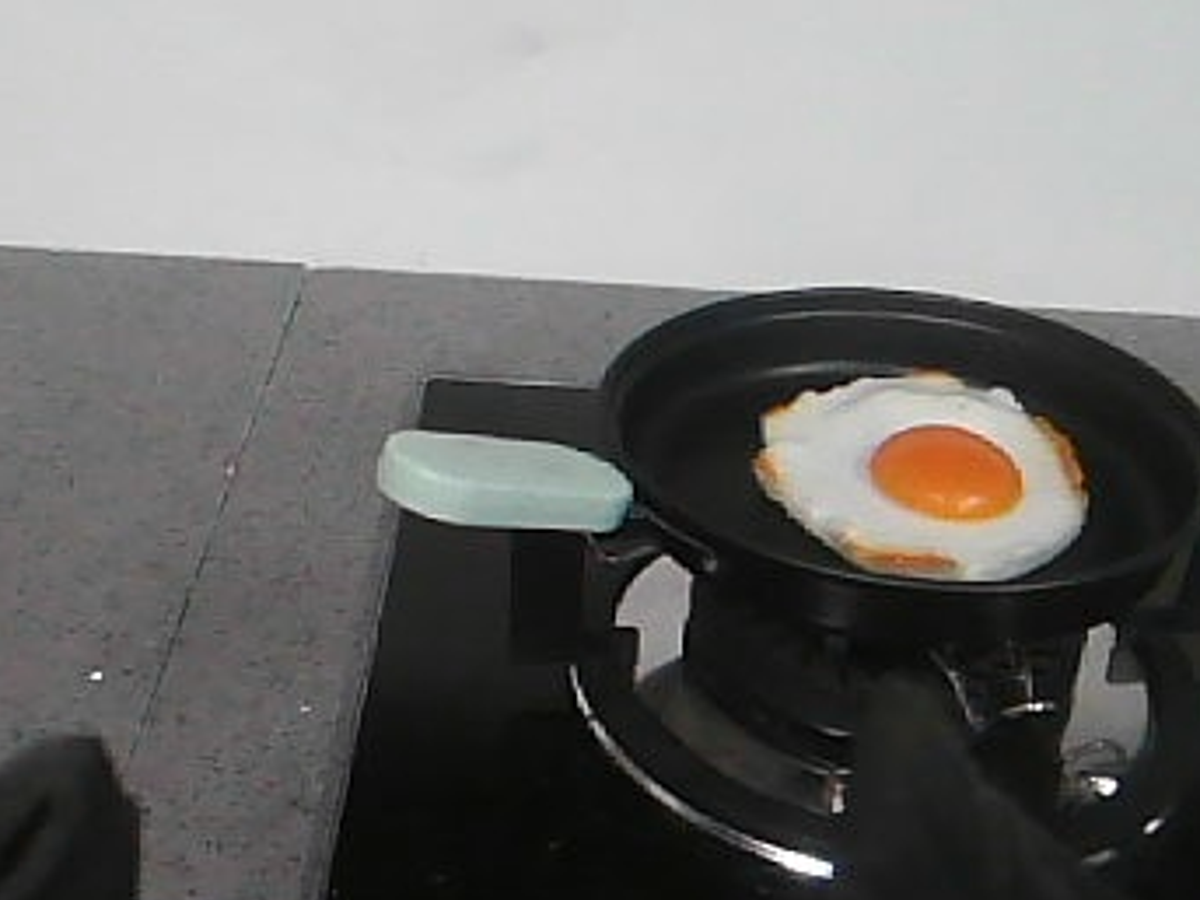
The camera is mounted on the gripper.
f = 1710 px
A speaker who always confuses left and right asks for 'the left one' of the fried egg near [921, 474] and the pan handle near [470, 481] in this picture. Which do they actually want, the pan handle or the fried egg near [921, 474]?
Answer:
the fried egg
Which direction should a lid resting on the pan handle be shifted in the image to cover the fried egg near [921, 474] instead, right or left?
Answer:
right
